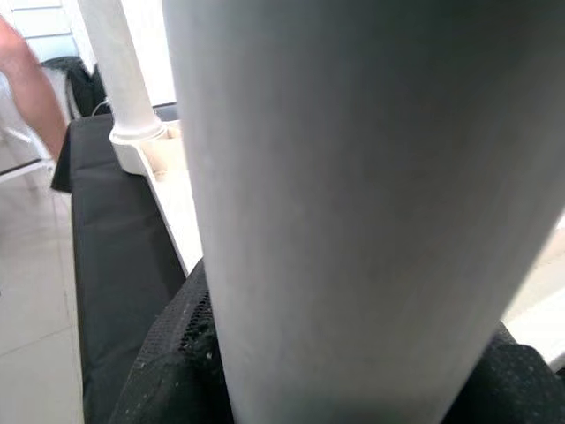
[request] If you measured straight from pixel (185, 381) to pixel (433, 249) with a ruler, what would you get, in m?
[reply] That's roughly 0.043 m.
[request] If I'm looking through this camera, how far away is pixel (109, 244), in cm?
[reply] 27.7 cm from the camera.
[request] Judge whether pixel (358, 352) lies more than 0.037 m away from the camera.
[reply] Yes.
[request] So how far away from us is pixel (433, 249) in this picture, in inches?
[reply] 1.8 in.
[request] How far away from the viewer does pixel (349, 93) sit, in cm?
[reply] Somewhere near 3.8 cm.
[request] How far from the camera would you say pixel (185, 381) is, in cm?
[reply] 5.7 cm from the camera.
